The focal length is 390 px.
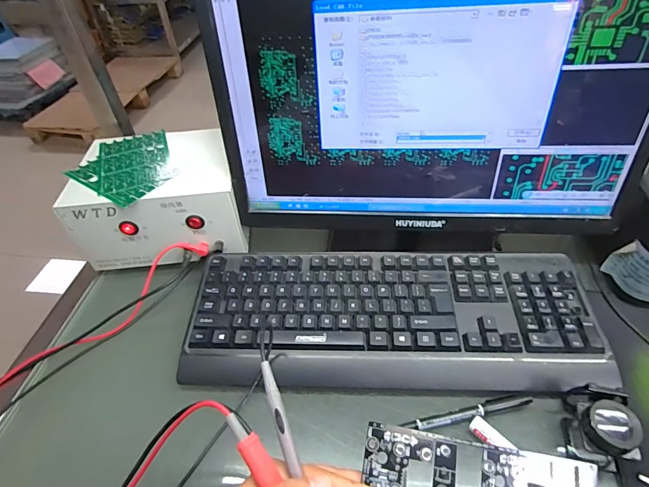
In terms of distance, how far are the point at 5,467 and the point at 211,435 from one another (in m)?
0.194

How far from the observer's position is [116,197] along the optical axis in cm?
45.3

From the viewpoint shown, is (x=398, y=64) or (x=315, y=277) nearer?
(x=398, y=64)

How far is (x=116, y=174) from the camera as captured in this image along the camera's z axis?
1.583ft

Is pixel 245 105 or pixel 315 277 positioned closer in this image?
pixel 245 105

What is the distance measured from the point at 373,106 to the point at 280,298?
0.747ft

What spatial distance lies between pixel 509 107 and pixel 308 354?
1.033ft

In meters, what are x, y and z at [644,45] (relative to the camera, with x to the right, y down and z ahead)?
(0.275, -0.170, 0.337)

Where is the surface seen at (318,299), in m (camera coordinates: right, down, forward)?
(-0.006, 0.063, 0.437)

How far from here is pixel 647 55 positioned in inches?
13.43

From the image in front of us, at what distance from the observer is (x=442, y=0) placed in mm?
338

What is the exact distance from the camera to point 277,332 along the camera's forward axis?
412 millimetres

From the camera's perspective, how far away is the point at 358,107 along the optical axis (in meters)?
0.395

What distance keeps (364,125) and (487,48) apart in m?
0.129

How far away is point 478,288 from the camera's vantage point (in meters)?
0.436

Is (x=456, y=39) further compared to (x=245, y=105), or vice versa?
(x=245, y=105)

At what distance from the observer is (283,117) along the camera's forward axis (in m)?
0.411

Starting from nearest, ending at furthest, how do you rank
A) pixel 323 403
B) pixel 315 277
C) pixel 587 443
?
pixel 587 443
pixel 323 403
pixel 315 277

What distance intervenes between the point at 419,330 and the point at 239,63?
1.061 feet

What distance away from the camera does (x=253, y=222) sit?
1.645 ft

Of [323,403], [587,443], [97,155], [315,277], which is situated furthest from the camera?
[97,155]

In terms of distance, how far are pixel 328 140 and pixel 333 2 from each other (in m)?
0.126

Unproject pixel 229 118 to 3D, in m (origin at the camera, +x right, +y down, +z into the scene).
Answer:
(-0.101, -0.132, 0.415)
